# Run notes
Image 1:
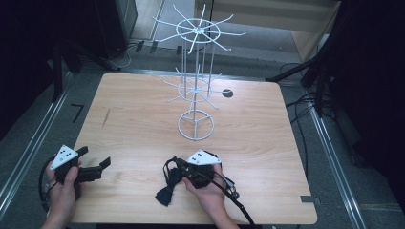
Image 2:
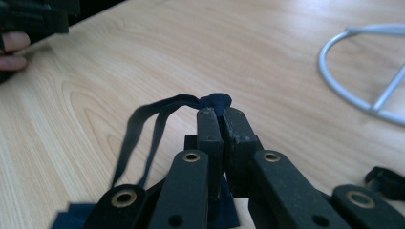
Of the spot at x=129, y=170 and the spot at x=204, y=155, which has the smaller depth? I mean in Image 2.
The spot at x=204, y=155.

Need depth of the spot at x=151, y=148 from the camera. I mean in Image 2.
0.160 m.

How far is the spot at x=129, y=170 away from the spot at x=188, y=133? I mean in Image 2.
0.052 m.

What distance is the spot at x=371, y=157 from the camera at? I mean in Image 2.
0.133 m.

